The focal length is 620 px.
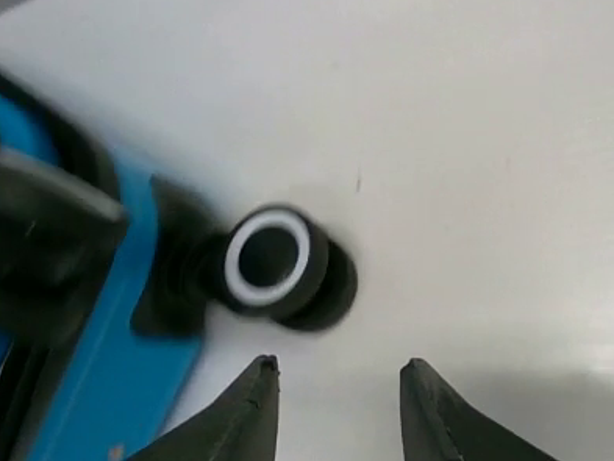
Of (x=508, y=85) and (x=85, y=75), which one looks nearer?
(x=508, y=85)

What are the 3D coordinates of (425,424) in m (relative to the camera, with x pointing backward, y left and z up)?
(-0.100, -0.020, -0.033)

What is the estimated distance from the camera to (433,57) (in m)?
0.319

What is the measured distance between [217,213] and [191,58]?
0.375ft

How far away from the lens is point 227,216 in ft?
1.209

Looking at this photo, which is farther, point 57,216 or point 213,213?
point 213,213

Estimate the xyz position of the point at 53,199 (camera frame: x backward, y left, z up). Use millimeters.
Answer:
(-230, 91, 11)

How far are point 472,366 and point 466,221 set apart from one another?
6.9 cm

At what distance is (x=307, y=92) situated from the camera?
35.8 centimetres

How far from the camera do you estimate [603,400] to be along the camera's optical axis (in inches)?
9.43

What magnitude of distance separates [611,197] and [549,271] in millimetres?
41

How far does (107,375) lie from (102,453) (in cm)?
4.5

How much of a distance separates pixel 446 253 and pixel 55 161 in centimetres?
18.1

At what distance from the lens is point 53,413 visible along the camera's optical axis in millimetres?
283

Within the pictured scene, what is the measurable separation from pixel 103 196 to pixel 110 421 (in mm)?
122

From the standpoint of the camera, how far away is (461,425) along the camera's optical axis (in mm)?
95

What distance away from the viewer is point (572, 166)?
269 millimetres

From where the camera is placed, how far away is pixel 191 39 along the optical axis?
423mm

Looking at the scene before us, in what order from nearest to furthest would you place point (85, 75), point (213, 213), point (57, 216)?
point (57, 216)
point (213, 213)
point (85, 75)

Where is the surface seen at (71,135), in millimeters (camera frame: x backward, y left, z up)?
(-286, 105, 42)

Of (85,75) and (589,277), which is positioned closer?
(589,277)

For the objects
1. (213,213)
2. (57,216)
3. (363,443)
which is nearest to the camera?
(57,216)

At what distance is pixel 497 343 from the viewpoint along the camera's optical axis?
268 millimetres
